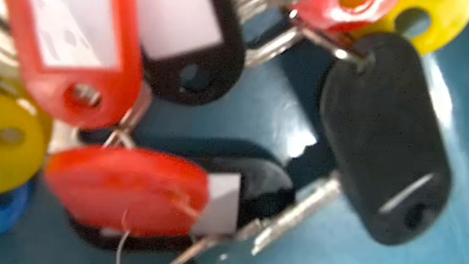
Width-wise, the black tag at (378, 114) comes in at 0.019 metres.
